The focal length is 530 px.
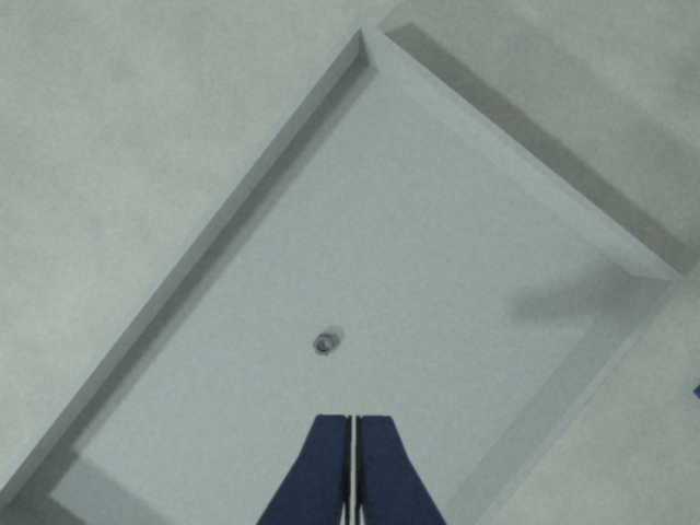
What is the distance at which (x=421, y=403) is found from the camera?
0.897ft

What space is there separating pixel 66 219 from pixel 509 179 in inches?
8.96

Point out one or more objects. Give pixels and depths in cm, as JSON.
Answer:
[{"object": "tray", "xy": [374, 264], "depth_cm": 27.0}, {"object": "nut", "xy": [319, 350], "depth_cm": 26.8}]

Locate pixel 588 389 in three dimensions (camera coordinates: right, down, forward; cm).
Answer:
(10.8, 5.8, 23.9)

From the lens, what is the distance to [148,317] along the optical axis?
0.849 feet

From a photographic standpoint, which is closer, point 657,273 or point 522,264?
point 657,273

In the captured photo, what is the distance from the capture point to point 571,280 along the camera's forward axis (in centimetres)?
27.1

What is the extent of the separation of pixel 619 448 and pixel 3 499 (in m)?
0.312

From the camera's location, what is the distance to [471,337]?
0.272m

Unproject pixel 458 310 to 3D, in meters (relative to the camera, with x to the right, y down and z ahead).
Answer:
(0.056, 0.024, 0.271)

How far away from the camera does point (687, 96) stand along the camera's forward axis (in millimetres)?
270

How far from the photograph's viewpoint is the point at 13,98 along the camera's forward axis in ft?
0.876

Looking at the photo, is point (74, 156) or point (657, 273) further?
point (74, 156)

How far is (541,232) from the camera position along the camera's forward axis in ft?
0.884

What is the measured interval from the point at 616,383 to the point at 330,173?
0.608 feet

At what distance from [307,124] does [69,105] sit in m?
0.122

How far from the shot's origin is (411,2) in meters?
0.266
